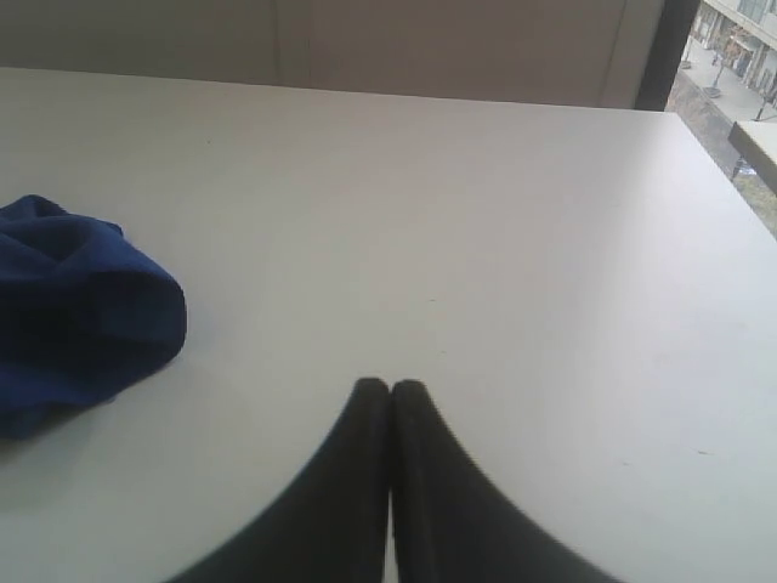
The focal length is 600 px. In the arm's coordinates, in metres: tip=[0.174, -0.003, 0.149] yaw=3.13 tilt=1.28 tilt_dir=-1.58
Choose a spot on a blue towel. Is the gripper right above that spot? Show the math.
Blue towel: at (92, 315)
Going straight down, the gripper lands: below the image
Gap right in the image ≈ -0.157 m
Gap up in the image ≈ 0.170 m
Image right, in the arm's axes = (cos(yaw), sin(yaw)) = (cos(3.13), sin(3.13)) = (-1.000, 0.012)
Image up, in the arm's axes = (-sin(yaw), cos(yaw)) = (-0.012, -1.000)
Move = gap right × image right + gap up × image up = -0.157 × (-1.000, 0.012) + 0.170 × (-0.012, -1.000) = (0.155, -0.172) m
Target = tip + move = (0.174, -0.003) + (0.155, -0.172) = (0.329, -0.175) m
Distance to move = √(0.155² + (-0.172)²) = 0.232 m
Lined up (within 0.02 m)? 0.232 ≥ 0.02, so no
